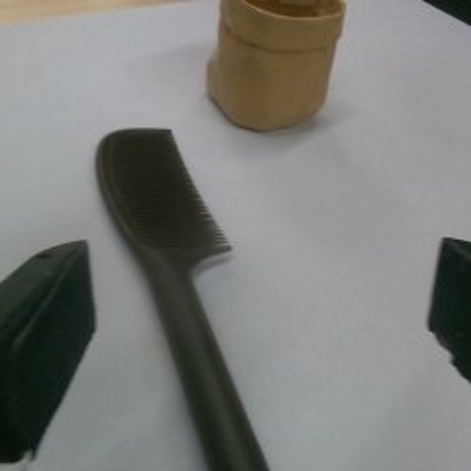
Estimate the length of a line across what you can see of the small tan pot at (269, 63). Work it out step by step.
True size ~ 7.3 cm
Edge pixels: (217, 48), (329, 71)
Apparent size = sqrt((329 - 217)**2 + (71 - 48)**2) = 114 px
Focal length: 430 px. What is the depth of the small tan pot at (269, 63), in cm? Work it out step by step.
Distance from the camera = focal length * true size / apparent size = 430 * 7.3 / 114 = 27.5 cm
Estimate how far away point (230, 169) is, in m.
0.26
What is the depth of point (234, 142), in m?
0.28
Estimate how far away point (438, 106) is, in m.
0.37
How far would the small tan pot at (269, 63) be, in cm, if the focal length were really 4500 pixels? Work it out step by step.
Distance from the camera = focal length * true size / apparent size = 4500 * 7.3 / 114 = 288.2 cm
